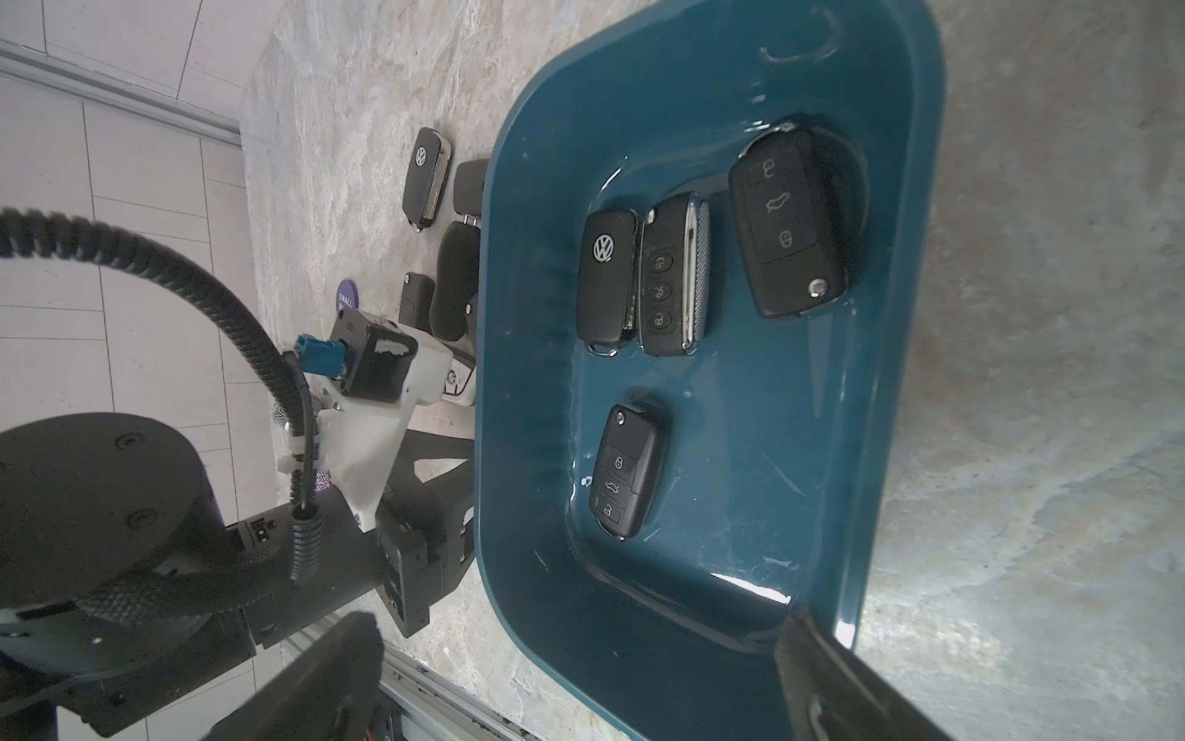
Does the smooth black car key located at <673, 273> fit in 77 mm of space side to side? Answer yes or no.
Yes
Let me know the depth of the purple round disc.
Around 463 mm
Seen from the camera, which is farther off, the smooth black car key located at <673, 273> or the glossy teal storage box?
The glossy teal storage box
